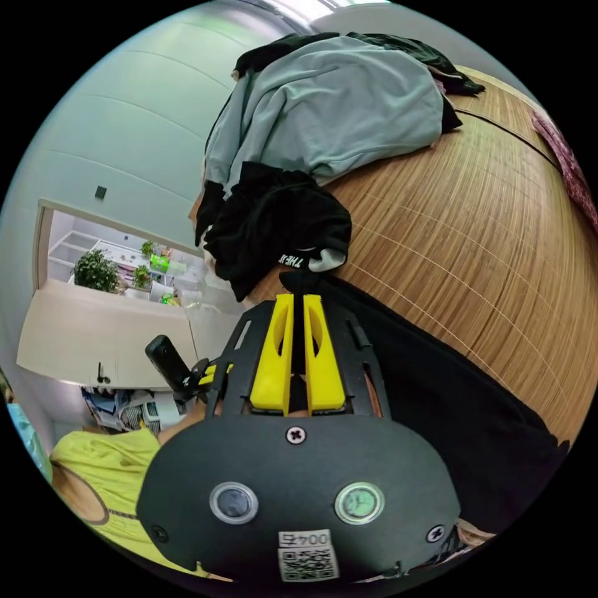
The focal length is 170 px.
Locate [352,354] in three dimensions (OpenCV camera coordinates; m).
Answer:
(0.024, 0.024, 0.078)

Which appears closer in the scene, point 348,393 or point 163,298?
point 348,393

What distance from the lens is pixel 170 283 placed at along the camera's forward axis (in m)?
3.038

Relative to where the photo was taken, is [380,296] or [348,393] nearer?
[348,393]

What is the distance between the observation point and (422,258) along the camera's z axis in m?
0.242

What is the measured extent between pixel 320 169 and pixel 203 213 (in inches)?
22.41

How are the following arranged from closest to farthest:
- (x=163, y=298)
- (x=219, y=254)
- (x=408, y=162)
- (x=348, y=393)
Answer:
(x=348, y=393) < (x=408, y=162) < (x=219, y=254) < (x=163, y=298)

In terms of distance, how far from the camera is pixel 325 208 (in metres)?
0.308

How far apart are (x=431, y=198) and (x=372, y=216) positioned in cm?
12.8

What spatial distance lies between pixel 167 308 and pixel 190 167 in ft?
6.672

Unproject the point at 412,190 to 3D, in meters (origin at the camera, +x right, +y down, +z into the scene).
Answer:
(0.223, -0.225, 0.261)

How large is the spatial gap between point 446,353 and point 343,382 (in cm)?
23.4

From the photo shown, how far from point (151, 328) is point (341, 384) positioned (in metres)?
2.615

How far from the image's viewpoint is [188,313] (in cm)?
250.0

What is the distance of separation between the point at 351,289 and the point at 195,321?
102.63 inches

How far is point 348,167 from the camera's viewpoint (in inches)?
12.65

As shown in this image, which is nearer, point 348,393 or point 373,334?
point 348,393

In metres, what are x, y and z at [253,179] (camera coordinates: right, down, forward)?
(-0.126, -0.331, 0.383)

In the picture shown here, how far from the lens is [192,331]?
7.449 feet

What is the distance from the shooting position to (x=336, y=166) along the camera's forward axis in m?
0.323

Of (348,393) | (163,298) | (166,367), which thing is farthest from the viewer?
(163,298)

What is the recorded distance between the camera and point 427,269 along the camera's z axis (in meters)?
0.235

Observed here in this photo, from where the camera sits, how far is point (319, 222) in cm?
31.4
